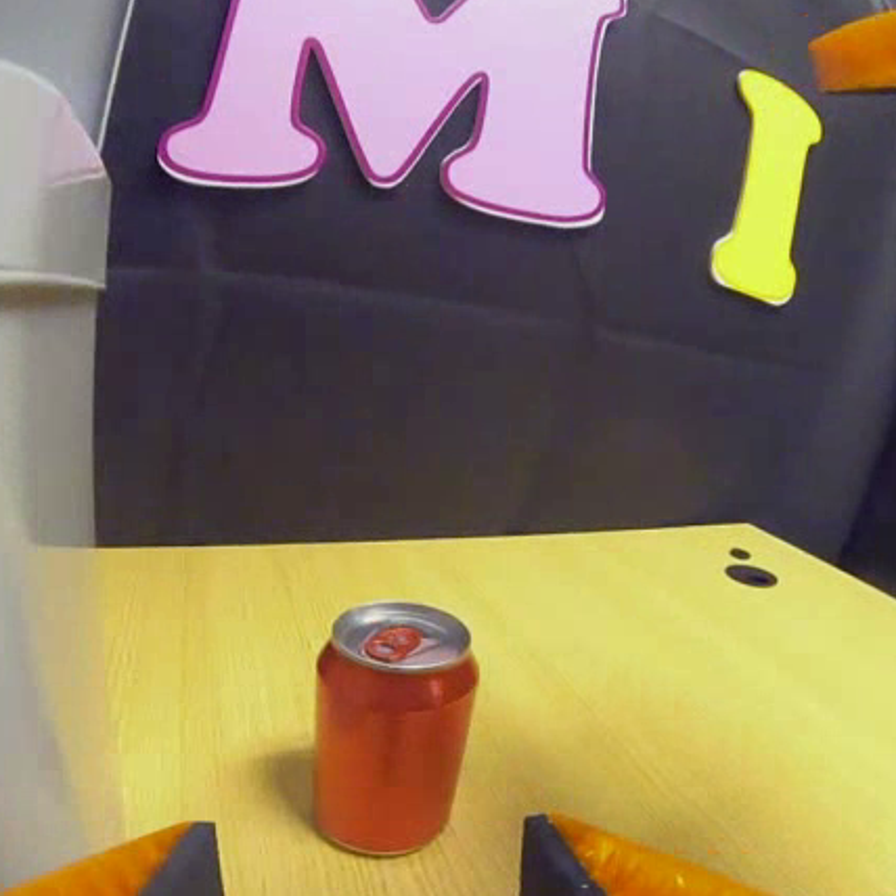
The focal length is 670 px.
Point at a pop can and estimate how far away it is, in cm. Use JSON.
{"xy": [396, 662], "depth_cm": 24.5}
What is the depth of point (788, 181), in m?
0.530
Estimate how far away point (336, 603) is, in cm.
50.9
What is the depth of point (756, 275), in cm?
57.8
